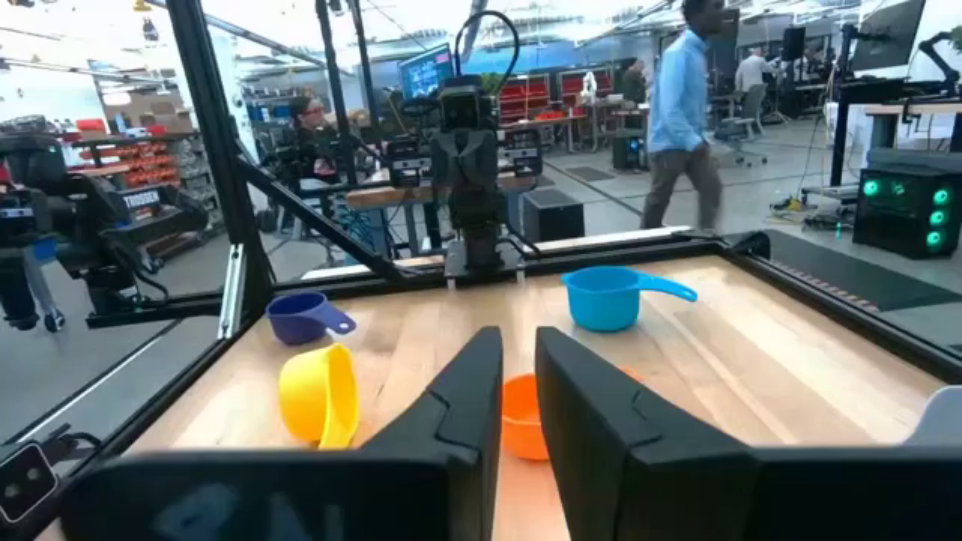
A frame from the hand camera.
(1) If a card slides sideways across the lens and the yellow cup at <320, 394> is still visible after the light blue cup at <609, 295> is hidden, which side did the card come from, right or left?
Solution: Right.
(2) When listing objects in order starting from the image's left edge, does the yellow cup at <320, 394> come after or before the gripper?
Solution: Before.
